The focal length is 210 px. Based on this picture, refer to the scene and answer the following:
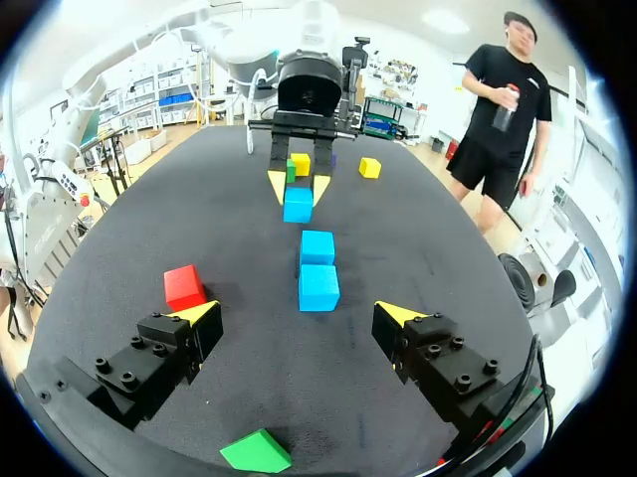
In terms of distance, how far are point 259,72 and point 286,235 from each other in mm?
247

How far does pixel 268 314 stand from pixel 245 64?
333 millimetres

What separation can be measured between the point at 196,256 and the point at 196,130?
12.867 feet

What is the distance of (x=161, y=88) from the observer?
2.970 metres

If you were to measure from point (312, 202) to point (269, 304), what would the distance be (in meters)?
0.114

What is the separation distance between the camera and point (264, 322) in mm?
161

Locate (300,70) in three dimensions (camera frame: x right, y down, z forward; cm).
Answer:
(-0.4, -15.5, 15.8)

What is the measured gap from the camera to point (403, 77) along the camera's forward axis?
3.161 meters

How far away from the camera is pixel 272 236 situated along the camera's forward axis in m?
0.240

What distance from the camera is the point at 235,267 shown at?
20.0 centimetres

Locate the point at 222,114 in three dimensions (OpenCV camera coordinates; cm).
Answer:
(-157.4, -223.9, 336.7)

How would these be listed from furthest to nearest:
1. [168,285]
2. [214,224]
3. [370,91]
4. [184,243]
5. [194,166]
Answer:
[370,91], [194,166], [214,224], [184,243], [168,285]

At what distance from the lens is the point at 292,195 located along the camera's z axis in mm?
229

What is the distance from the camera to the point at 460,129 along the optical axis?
3.228m

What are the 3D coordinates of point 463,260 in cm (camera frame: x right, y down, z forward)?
(22.7, 4.2, 23.7)

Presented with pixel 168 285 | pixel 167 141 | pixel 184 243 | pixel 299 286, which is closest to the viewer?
pixel 168 285

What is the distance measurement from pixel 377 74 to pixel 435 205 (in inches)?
175.34

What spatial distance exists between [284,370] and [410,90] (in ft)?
16.464

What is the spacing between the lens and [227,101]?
2.582 m

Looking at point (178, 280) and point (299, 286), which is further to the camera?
point (299, 286)

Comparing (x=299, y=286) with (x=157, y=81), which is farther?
(x=157, y=81)

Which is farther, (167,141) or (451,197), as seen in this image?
(167,141)

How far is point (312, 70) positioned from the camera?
15.7 cm
